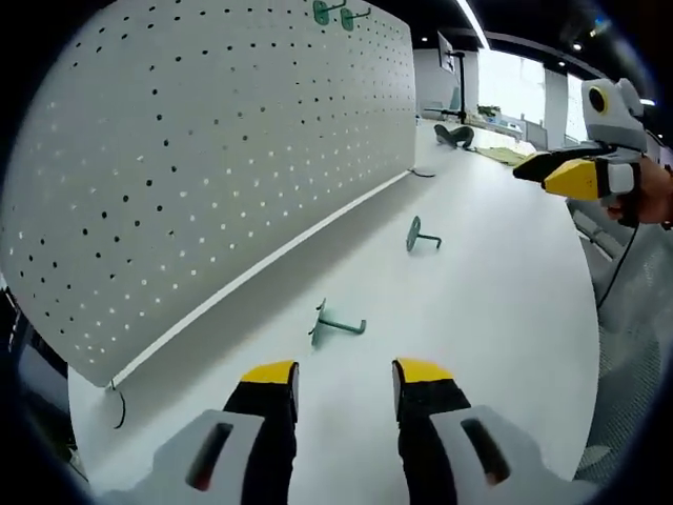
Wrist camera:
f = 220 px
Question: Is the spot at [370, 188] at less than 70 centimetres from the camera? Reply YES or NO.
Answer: YES

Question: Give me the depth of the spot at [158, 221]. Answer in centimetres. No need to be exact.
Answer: 15 centimetres

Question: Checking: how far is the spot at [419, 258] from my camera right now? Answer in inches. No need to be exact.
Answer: 10 inches

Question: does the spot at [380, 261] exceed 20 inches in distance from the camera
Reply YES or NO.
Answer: NO

